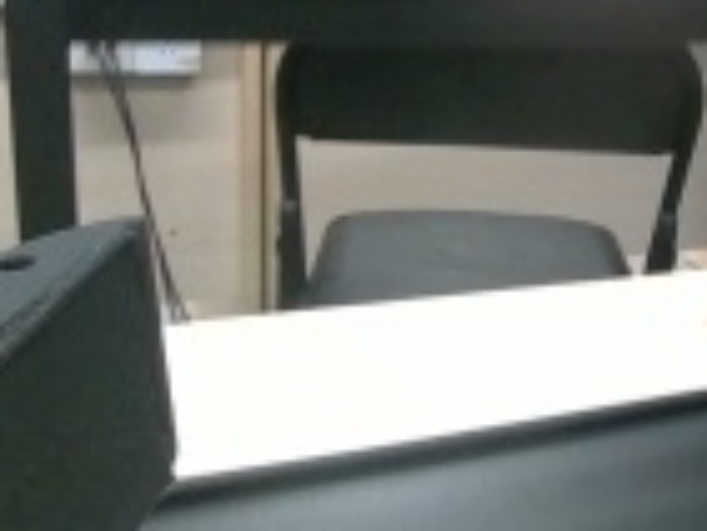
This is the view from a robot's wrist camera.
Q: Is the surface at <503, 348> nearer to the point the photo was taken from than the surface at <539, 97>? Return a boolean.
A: True
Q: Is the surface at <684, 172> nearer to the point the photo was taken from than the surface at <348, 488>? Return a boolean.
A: False
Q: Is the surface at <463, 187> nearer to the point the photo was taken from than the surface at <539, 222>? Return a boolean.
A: False
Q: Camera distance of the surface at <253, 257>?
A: 1.65 m.
